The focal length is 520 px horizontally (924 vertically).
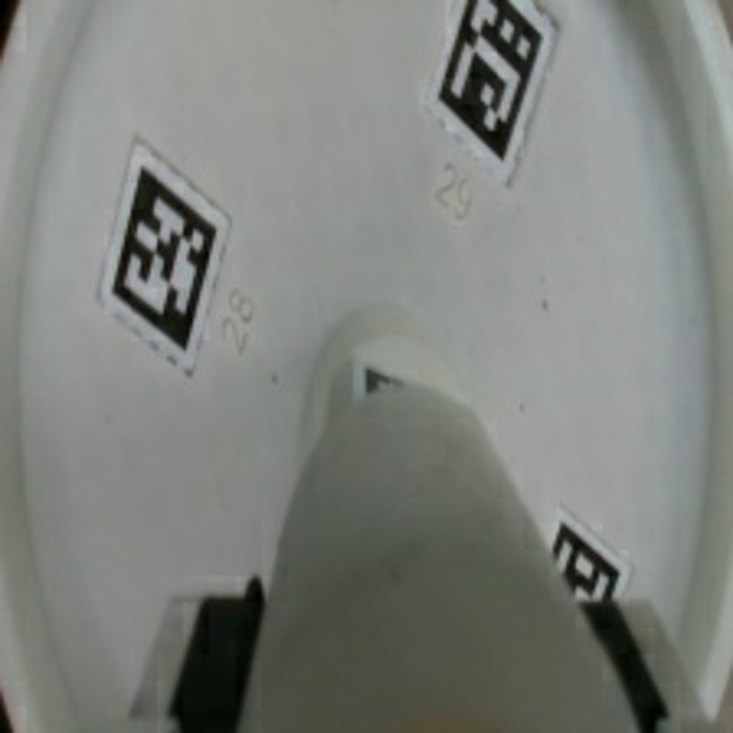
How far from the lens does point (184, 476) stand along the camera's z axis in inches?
5.41

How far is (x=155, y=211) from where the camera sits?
0.422 feet

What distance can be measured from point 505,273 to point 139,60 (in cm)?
9.6

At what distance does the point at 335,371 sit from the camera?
0.443 ft

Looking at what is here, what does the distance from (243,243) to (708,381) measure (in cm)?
12.9

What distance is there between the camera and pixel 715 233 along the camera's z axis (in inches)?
5.47

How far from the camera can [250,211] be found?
5.13 inches

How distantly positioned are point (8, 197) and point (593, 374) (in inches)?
5.91

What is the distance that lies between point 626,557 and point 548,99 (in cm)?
7.7

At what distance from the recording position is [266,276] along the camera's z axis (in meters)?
0.133

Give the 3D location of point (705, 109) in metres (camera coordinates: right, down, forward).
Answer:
(0.085, -0.036, 0.132)

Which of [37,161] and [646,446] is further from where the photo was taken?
[646,446]

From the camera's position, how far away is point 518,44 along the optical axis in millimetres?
131

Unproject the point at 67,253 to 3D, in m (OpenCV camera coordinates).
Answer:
(-0.075, -0.015, 0.128)

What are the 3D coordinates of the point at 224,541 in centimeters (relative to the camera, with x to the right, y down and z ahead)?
(-4.0, 2.8, 14.0)

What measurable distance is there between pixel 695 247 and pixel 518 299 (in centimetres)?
4.9

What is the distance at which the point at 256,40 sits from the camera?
12.6 centimetres

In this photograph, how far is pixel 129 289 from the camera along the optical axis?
0.130 m

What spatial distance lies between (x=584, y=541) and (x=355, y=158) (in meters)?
0.089
